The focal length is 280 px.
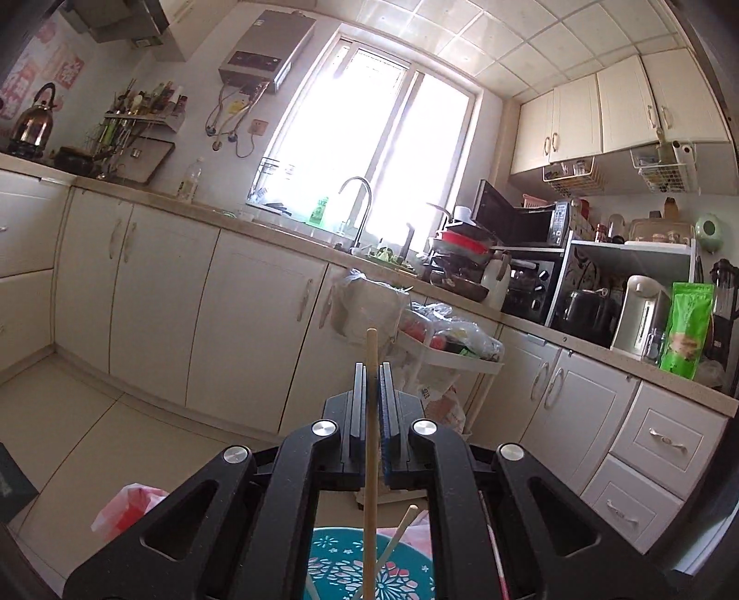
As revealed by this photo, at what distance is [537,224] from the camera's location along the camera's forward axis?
138.1 centimetres

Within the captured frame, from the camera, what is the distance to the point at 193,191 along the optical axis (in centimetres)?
115.3

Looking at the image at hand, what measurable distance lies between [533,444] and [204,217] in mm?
1353

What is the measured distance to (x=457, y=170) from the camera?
1668 mm

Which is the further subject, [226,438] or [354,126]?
[354,126]

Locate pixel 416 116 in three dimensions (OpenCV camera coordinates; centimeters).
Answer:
(31.6, -119.5, 154.9)

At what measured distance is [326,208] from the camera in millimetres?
1474

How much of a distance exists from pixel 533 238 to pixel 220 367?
1.66m

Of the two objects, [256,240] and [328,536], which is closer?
[328,536]

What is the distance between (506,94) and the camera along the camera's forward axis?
1.52m

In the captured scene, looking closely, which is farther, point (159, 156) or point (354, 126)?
point (354, 126)

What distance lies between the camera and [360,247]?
151.0cm

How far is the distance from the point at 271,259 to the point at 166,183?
3.081ft

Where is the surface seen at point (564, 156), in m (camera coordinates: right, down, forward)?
(1.071, -0.784, 1.124)

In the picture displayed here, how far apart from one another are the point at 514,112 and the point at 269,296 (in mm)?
2091

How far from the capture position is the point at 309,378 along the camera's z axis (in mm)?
991

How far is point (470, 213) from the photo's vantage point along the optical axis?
4.694 ft
